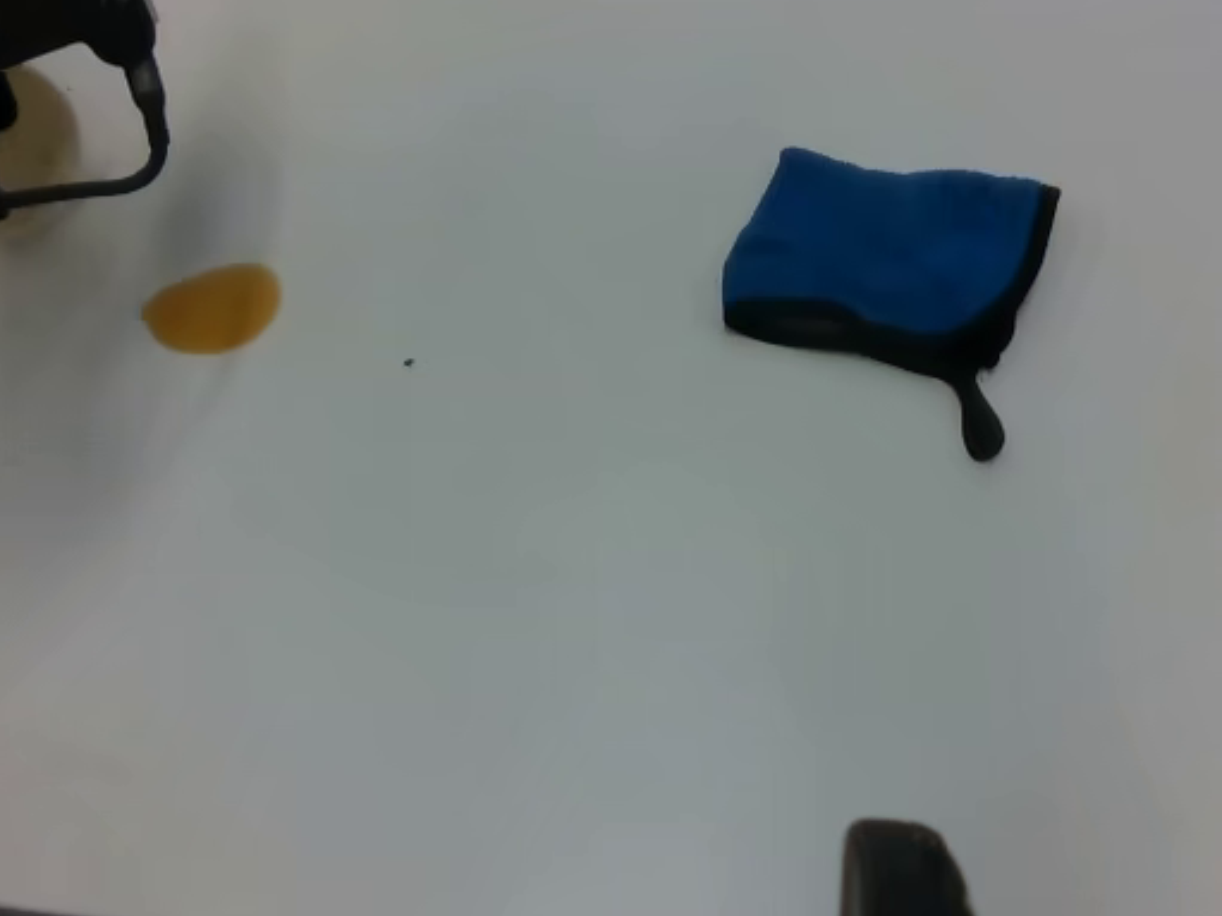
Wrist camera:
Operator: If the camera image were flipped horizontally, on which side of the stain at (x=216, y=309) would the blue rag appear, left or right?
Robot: left
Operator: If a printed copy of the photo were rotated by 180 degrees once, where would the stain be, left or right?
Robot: right
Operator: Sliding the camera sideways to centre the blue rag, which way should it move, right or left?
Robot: right
